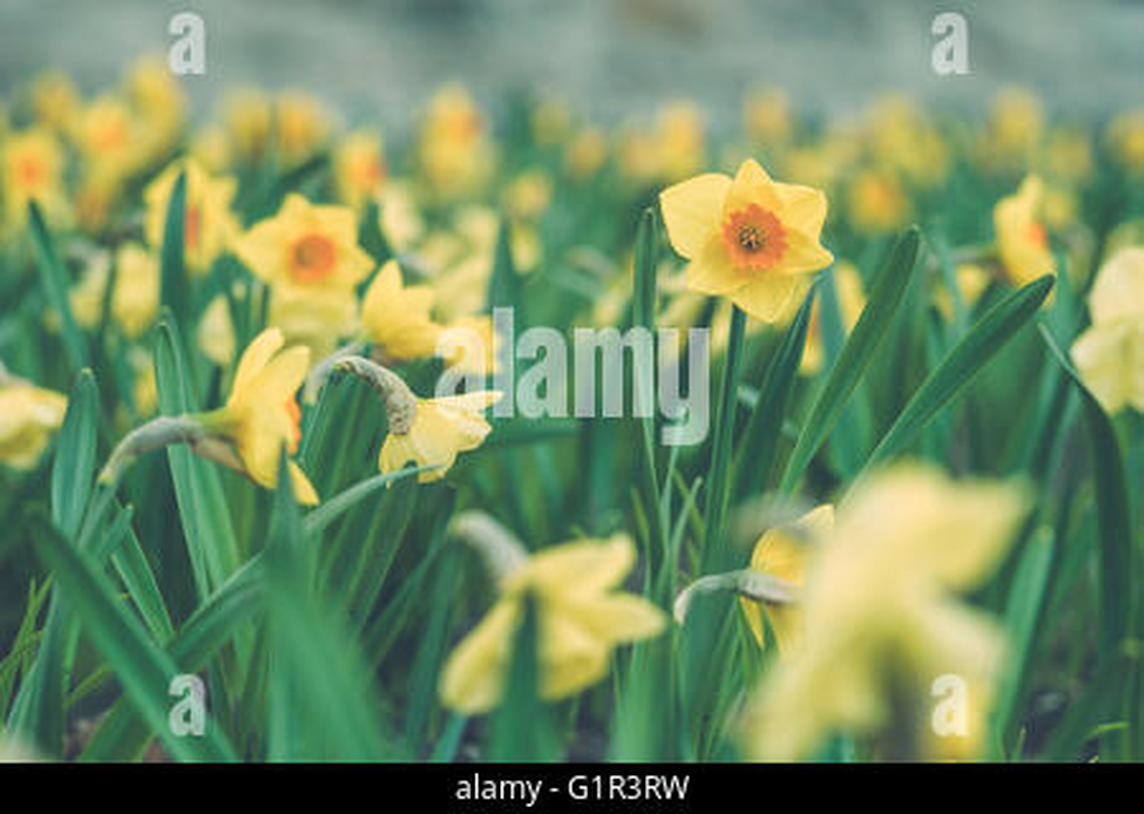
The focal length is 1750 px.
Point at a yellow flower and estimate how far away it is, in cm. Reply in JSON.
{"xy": [891, 619], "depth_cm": 47.1}
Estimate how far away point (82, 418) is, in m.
0.700
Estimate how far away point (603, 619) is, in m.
0.541
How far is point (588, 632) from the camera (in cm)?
54.4
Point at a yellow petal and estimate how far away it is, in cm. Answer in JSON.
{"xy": [692, 212], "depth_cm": 73.5}
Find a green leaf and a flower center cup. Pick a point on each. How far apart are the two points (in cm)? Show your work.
Green leaf: at (194, 474), depth ≈ 72.2 cm
Flower center cup: at (753, 237), depth ≈ 72.7 cm
Gap across the image ≈ 25.2 cm
Depth gap = 72.7 - 72.2 = 0.5 cm
Distance = sqrt(gap across the image^2 + depth gap^2) = sqrt(25.2^2 + 0.5^2) = 25.2 cm
